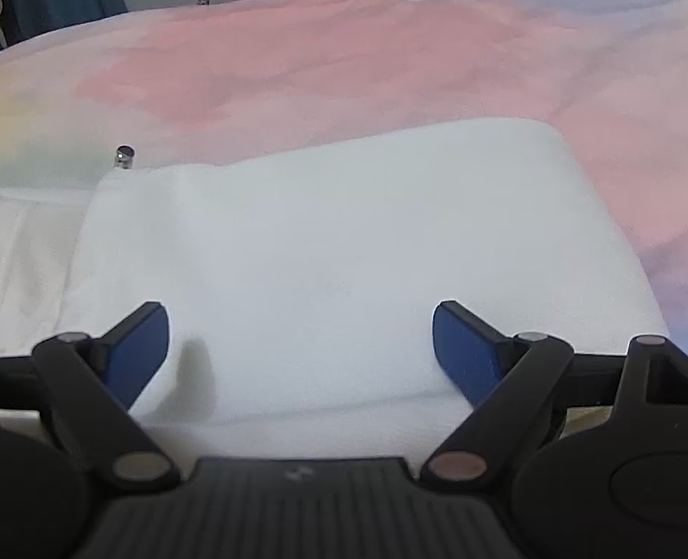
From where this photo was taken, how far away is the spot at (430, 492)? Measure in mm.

58 mm

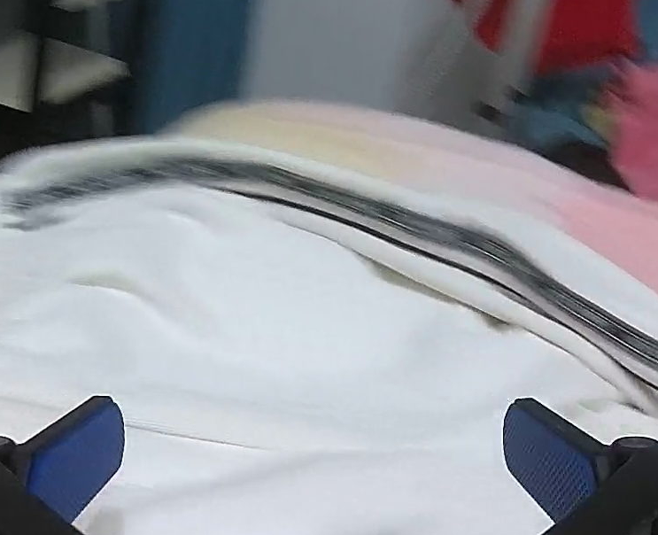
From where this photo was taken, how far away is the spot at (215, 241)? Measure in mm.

391 mm

